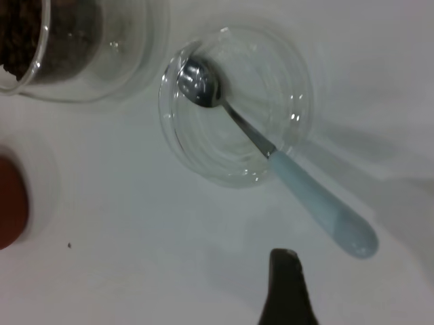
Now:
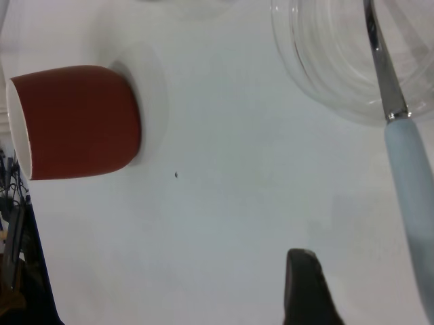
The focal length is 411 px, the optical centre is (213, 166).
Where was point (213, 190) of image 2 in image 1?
[109, 254]
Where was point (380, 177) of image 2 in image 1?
[244, 224]
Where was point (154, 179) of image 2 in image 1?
[44, 253]
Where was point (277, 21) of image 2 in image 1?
[160, 117]
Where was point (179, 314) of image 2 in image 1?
out of view
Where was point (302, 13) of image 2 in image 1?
[179, 114]
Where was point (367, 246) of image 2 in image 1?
[240, 276]
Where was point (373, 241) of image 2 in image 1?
[244, 271]
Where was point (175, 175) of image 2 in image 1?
[68, 245]
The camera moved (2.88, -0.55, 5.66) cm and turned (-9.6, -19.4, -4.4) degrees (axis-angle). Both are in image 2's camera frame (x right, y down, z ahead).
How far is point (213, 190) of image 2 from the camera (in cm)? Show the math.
Match in image 1: (109, 254)
Lens distortion: small
Without the rotation = (109, 254) rotated by (9.6, 19.4, 4.4) degrees = (248, 179)
Disparity in x = 248 − 213 = 35 px
Pixels from centre = 248 − 213 = 35 px
Depth = (focal length × move right − pixels from centre × move ahead) ÷ disparity = (411 × 2.88 − 35 × 5.66) ÷ 35 = (1183.68 − 198.1) ÷ 35 = 985.58 ÷ 35 = 28.2 cm
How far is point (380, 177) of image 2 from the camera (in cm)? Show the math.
Match in image 1: (244, 224)
Lens distortion: small
Without the rotation = (244, 224) rotated by (9.6, 19.4, 4.4) degrees = (390, 164)
Disparity in y = 164 − 177 = -13 px
Pixels from centre = 164 − 166 = -2 px
Depth = (focal length × move down − pixels from centre × move ahead) ÷ disparity = (411 × (-0.55) − (-2) × 5.66) ÷ (-13) = (-226.05 − (-11.32)) ÷ (-13) = -214.73 ÷ (-13) = 16.5 cm
